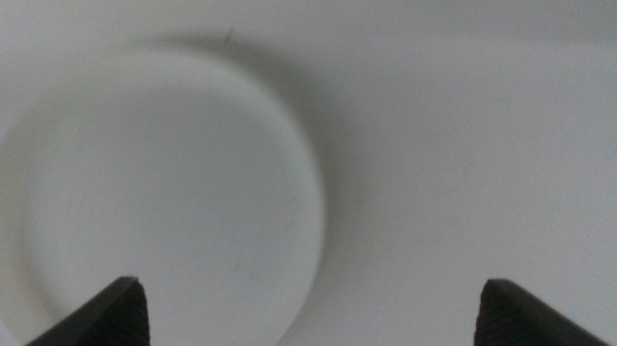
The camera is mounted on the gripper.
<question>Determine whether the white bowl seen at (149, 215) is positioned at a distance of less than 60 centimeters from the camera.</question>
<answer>yes</answer>
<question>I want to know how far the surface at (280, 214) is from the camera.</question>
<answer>28.7 centimeters.</answer>
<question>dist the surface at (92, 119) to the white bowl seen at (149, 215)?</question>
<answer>The distance is about 6.6 centimeters.</answer>
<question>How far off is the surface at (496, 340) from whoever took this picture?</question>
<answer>Its depth is about 10.9 centimeters.</answer>
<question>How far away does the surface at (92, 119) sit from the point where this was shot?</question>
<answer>Looks like 30.6 centimeters.</answer>
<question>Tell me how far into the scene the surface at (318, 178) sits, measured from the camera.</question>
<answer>Roughly 28.6 centimeters from the viewpoint.</answer>
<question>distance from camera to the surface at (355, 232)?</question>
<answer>Roughly 28.5 centimeters.</answer>
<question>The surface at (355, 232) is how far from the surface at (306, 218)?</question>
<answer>They're about 2.7 centimeters apart.</answer>
